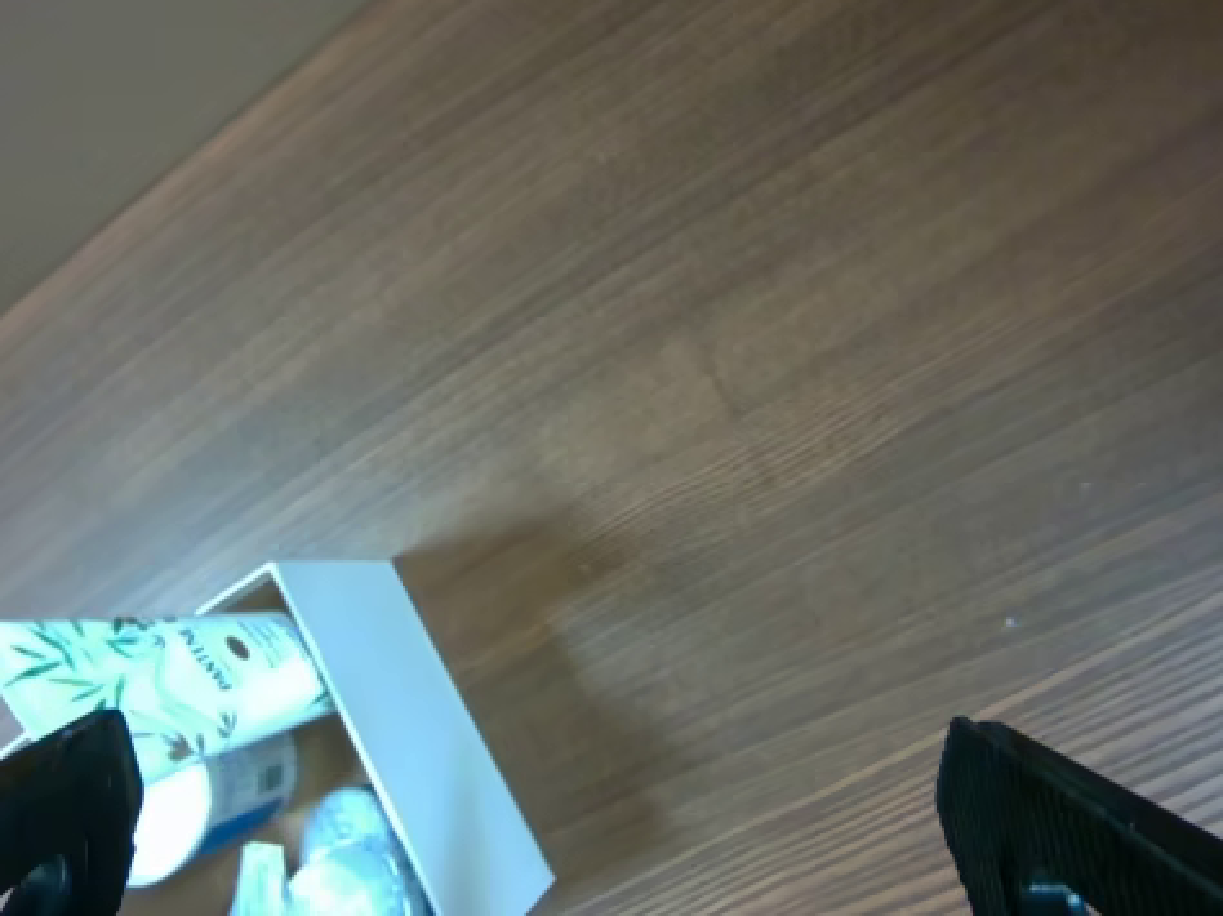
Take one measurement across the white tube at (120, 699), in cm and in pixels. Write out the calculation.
Physical size ≈ 12.3 cm
Edges: (6, 704), (323, 691)
Size in pixels = √((323 - 6)² + (704 - 691)²) = 317 px
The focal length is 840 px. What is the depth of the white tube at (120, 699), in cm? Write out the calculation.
Distance from the camera = focal length × physical size / size in pixels = 840 × 12.3 / 317 = 32.6 cm
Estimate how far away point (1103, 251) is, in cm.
37.0
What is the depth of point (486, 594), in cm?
44.2
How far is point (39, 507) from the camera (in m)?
0.550
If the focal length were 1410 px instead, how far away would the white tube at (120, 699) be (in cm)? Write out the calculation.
Distance from the camera = focal length × physical size / size in pixels = 1410 × 12.3 / 317 = 54.7 cm
